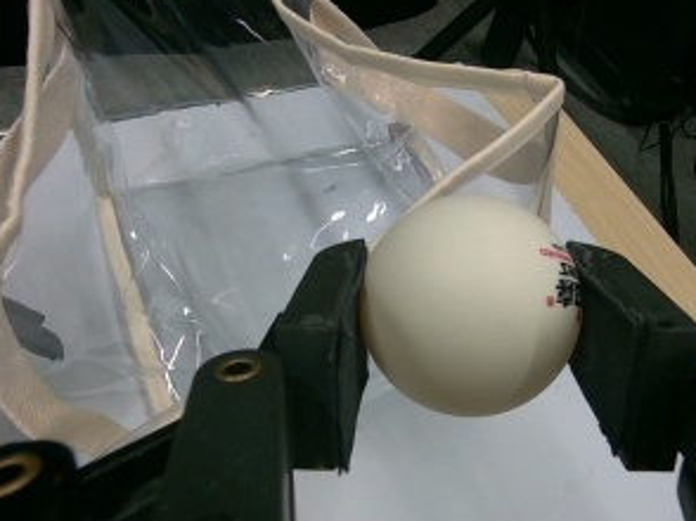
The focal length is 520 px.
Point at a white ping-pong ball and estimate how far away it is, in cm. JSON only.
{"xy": [469, 301], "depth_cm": 8.4}
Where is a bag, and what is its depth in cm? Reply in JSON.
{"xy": [226, 140], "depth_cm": 40.2}
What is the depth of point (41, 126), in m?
0.179
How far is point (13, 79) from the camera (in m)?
1.175
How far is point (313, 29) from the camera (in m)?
0.242
